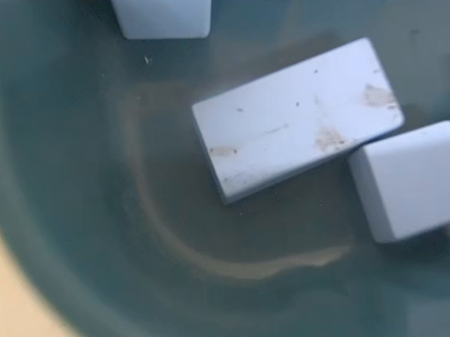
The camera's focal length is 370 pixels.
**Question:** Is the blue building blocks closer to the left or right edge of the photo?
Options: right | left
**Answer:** right

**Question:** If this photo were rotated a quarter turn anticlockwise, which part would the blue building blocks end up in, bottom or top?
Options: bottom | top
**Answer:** top

